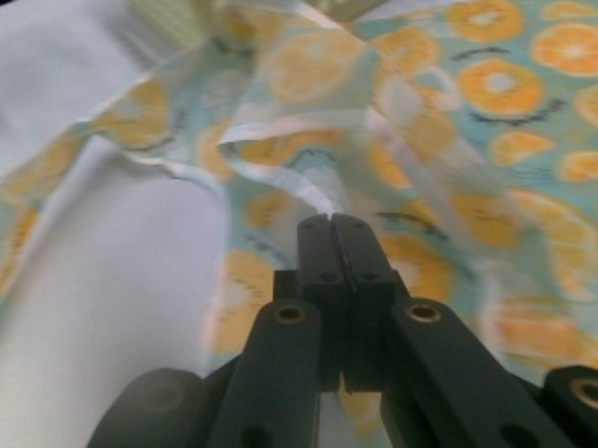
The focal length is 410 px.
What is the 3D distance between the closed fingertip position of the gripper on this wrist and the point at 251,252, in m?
0.08

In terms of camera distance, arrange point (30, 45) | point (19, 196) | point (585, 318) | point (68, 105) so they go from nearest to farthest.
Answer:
point (585, 318) → point (19, 196) → point (68, 105) → point (30, 45)

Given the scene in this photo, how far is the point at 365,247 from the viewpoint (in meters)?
0.09

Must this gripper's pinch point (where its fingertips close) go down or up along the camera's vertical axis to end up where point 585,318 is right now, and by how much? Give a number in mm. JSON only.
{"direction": "down", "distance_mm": 30}

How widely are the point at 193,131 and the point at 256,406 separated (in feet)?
0.71

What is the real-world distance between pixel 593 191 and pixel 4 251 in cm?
27.4

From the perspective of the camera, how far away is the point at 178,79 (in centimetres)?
24.7

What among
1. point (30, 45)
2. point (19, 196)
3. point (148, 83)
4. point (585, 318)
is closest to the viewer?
point (585, 318)

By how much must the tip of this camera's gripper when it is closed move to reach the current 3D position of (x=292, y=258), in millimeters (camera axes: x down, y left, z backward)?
(9, 11, -69)

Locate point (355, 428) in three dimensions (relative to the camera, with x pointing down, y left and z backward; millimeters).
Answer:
(62, -17, -123)

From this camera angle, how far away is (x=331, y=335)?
79mm

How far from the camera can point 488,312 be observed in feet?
0.51

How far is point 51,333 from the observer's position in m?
0.18

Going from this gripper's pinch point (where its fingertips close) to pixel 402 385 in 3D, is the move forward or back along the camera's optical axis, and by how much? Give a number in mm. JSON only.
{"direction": "back", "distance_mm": 43}

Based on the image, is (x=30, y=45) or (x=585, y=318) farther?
(x=30, y=45)

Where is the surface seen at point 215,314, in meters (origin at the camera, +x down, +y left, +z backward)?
(0.039, 0.035, -0.173)

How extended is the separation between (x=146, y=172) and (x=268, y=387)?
0.21 m

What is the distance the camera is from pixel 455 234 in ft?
0.58

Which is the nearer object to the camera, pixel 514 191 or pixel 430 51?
pixel 514 191

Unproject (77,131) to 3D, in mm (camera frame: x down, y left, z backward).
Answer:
(-51, 121, -219)

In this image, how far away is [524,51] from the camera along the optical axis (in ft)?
0.81

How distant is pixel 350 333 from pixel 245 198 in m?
0.13

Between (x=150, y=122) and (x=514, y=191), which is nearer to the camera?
(x=514, y=191)

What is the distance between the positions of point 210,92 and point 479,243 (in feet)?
0.58

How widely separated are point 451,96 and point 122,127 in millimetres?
193

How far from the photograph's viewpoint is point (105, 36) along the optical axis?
34.4 centimetres

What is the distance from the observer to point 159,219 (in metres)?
0.21
